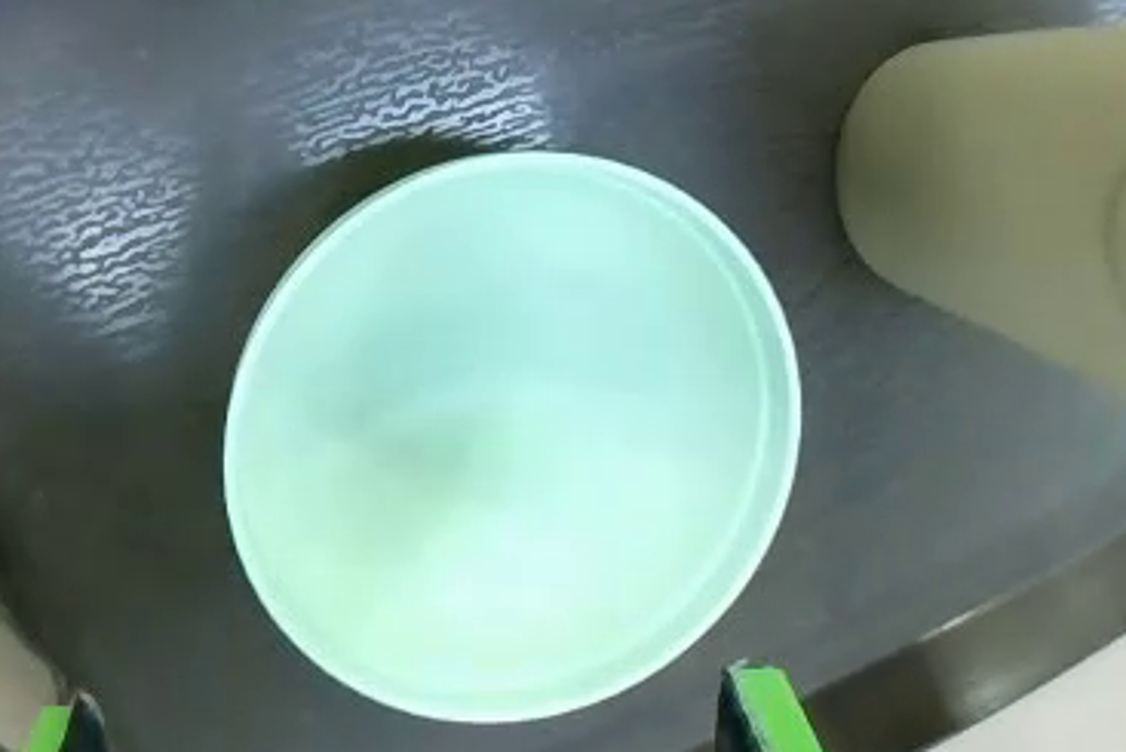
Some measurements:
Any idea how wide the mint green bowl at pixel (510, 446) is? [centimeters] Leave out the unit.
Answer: 11.2
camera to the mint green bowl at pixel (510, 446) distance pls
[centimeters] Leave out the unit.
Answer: 22.1
